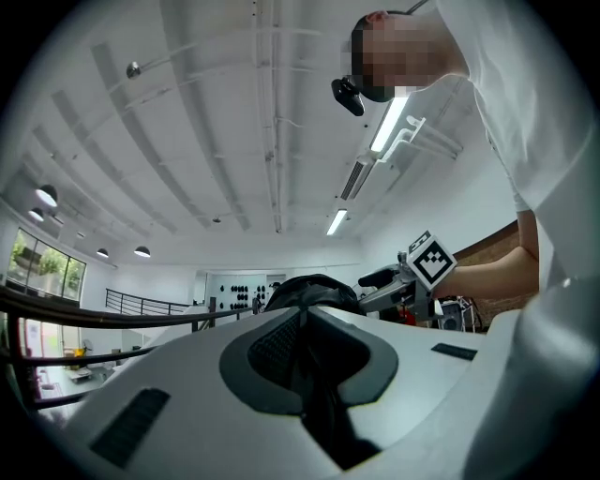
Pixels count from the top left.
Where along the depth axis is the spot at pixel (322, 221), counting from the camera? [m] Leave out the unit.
4.41
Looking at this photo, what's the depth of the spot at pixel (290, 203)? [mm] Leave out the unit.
3589
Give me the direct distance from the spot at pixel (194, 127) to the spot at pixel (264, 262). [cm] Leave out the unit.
383
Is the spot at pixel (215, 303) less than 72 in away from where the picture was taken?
no
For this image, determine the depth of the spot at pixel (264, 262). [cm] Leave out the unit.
443
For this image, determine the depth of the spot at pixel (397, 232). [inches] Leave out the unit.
121
